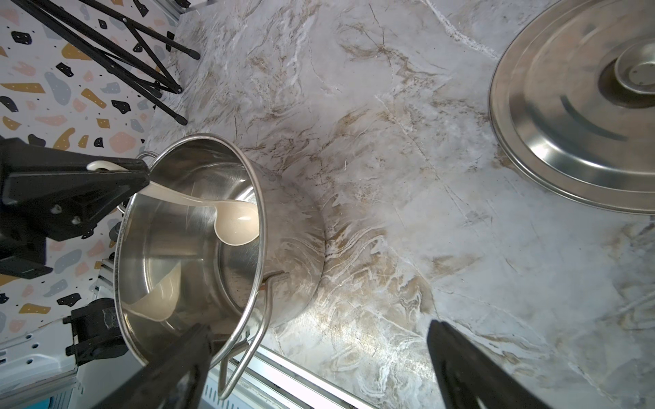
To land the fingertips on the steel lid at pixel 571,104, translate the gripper 0.28m right, 0.07m up and 0.22m forward.
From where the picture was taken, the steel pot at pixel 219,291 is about 0.42m away.
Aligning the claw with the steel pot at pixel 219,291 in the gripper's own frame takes 0.19m left and 0.24m down.
